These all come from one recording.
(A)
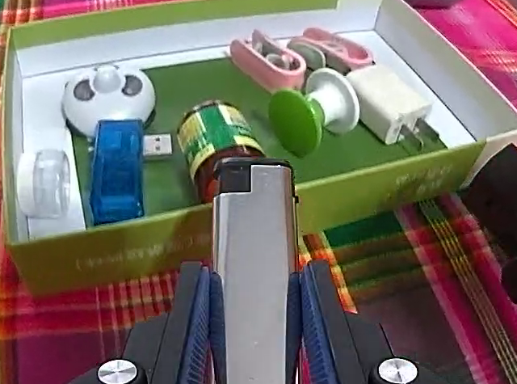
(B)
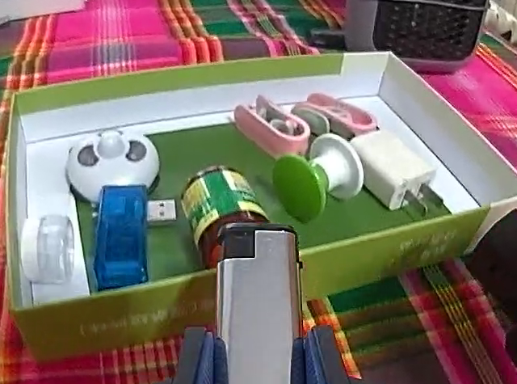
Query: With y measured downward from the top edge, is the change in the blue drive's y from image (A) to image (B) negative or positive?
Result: positive
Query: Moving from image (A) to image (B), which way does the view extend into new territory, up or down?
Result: up
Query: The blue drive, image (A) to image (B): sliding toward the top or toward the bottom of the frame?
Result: toward the bottom
